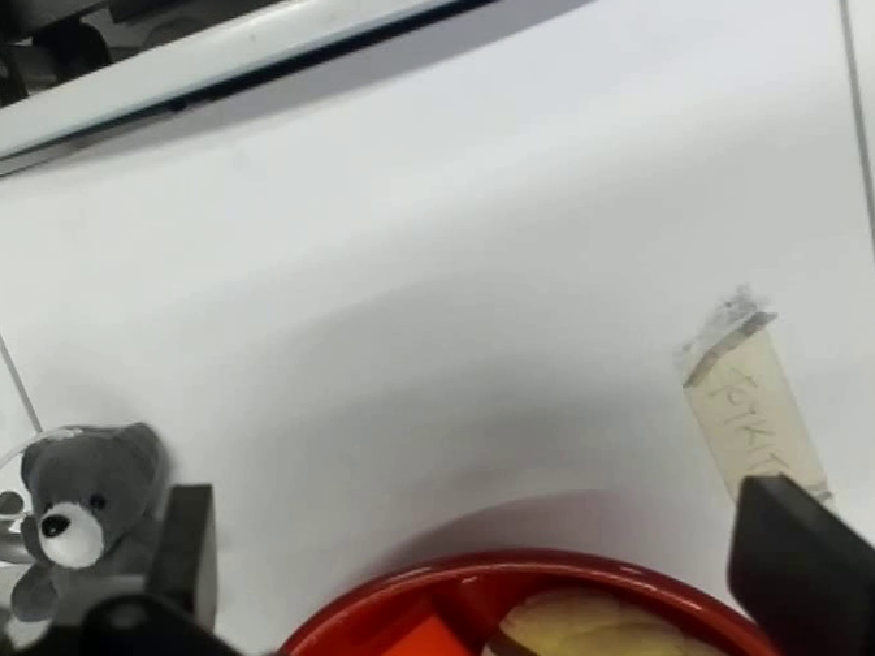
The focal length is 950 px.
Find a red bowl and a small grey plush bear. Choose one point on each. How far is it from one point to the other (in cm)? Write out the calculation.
Red bowl: at (356, 622), depth ≈ 25.9 cm
Small grey plush bear: at (68, 522), depth ≈ 26.2 cm
Offset in the image plane ≈ 8.4 cm
Depth offset = 26.2 - 25.9 = 0.3 cm
Straight-line distance = sqrt(offset in the image plane^2 + depth offset^2) = sqrt(8.4^2 + 0.3^2) = 8.4 cm
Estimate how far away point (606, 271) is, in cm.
25.5
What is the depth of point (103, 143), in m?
0.264
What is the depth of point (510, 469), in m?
0.280
